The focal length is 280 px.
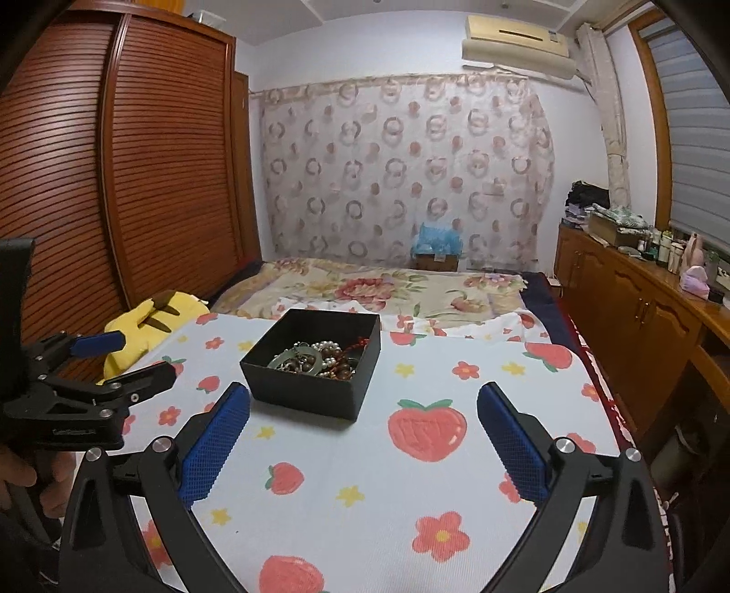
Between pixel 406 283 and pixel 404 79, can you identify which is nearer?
pixel 406 283

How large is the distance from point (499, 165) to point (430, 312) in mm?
1400

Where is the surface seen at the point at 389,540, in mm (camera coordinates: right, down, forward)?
(20, 175, 158)

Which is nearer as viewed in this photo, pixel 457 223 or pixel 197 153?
pixel 197 153

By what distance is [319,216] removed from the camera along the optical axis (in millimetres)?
2173

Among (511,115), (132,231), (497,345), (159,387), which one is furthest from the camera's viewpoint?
(511,115)

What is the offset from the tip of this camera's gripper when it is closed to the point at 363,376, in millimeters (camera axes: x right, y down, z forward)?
(-1, 35, 159)

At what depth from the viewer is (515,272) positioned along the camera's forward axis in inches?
73.14

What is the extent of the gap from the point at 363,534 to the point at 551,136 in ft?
7.83

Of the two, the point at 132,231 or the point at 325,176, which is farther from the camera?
the point at 325,176

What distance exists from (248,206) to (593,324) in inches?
105.31

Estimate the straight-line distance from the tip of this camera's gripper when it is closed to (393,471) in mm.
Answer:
141

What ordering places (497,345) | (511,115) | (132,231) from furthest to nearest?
1. (511,115)
2. (132,231)
3. (497,345)

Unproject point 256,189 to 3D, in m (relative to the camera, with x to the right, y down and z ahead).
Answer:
(-0.925, -1.019, 2.151)

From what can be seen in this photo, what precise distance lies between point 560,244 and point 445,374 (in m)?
2.10

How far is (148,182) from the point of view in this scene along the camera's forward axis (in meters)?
0.73

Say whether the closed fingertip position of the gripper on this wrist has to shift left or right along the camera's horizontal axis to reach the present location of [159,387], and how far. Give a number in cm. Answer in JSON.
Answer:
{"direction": "left", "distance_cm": 13.0}

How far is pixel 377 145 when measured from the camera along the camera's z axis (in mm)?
1836

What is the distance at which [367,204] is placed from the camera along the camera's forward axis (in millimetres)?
2054

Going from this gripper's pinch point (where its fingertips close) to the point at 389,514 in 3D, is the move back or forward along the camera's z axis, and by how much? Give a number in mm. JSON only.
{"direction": "forward", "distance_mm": 50}

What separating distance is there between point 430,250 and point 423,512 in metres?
1.93

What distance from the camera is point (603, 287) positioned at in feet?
3.83

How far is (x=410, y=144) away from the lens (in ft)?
5.86

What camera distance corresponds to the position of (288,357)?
344 millimetres

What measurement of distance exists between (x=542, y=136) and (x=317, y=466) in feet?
7.58

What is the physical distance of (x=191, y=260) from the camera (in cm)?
103.2

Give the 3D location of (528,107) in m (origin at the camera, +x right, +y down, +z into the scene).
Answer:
(1.209, -1.471, 1.396)
